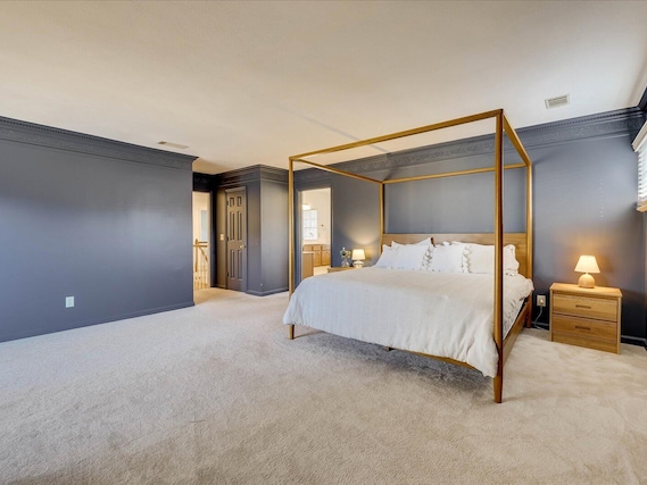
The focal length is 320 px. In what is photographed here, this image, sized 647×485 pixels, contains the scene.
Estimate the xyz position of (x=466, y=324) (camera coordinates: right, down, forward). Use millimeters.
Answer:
(1054, 602, 2369)

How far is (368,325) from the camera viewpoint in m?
2.89

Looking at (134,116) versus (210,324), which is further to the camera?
(210,324)

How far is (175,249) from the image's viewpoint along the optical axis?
515 cm

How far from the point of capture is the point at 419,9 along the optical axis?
1.84m

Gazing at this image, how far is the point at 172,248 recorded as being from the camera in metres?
5.11

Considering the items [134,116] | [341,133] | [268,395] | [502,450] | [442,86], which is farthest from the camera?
[341,133]

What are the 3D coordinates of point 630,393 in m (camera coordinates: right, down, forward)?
(2.19, 1.08, 2.31)

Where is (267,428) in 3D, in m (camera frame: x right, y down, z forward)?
(-0.33, 1.12, 1.93)

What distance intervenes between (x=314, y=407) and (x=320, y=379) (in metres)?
0.40

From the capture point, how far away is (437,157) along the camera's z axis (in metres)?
4.74

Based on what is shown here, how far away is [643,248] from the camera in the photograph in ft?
10.9

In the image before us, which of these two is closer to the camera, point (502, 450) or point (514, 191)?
point (502, 450)

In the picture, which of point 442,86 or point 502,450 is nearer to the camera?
point 502,450

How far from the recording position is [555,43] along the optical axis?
217 centimetres

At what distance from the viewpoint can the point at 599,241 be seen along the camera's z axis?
3569 millimetres

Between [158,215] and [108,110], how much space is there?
1903 mm

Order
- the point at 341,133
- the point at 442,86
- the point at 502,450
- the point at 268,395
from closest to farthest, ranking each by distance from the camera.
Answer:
the point at 502,450
the point at 268,395
the point at 442,86
the point at 341,133

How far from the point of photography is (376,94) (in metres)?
2.94

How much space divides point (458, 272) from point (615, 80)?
2.26m

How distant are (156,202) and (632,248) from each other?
605cm

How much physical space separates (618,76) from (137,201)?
5.58 m

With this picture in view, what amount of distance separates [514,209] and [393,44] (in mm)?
2897
